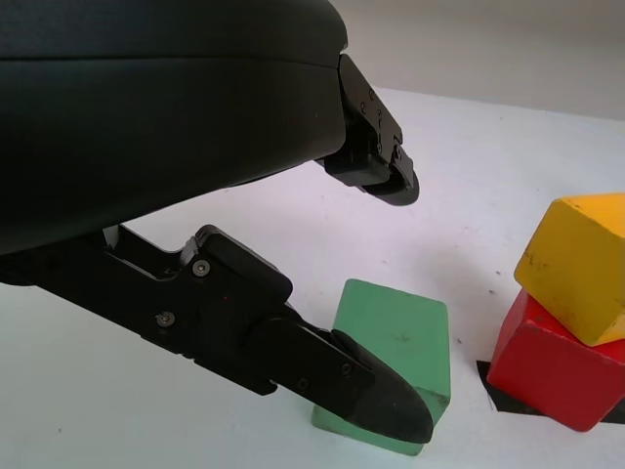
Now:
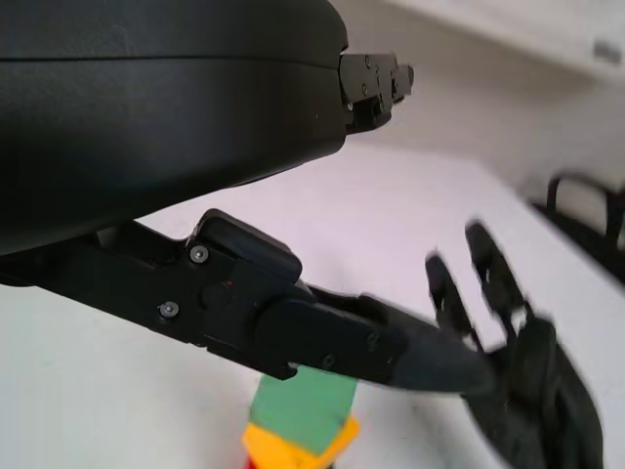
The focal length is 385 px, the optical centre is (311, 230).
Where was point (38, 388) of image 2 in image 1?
[258, 220]
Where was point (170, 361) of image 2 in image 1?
[381, 222]
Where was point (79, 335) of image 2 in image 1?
[292, 192]
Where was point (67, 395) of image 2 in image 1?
[283, 229]
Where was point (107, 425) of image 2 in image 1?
[321, 259]
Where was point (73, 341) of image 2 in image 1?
[287, 195]
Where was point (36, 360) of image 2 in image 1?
[256, 201]
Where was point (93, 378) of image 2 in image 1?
[305, 222]
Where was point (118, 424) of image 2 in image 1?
[331, 261]
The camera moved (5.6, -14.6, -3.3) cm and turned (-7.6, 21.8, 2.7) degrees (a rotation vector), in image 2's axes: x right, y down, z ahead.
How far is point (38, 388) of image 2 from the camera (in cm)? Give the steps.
Match in image 1: (258, 220)
Lens distortion: small
With the camera's turn undone = (258, 220) rotated by (7.6, -21.8, -2.7) degrees = (88, 169)
Disparity in y = 169 - 388 = -219 px
Pixels from centre = 169 - 230 = -61 px
Depth = (focal length × move down - pixels from centre × move ahead) / disparity = (385 × (-14.6) - (-61) × (-3.3)) / (-219) = (-5621 - 201.3) / (-219) = -5822.3 / (-219) = 26.6 cm
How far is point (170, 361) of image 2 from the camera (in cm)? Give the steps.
Match in image 1: (381, 222)
Lens distortion: small
With the camera's turn undone = (381, 222) rotated by (7.6, -21.8, -2.7) degrees = (231, 170)
Disparity in y = 170 - 361 = -191 px
Pixels from centre = 170 - 230 = -60 px
Depth = (focal length × move down - pixels from centre × move ahead) / disparity = (385 × (-14.6) - (-60) × (-3.3)) / (-191) = (-5621 - 198) / (-191) = -5819 / (-191) = 30.5 cm
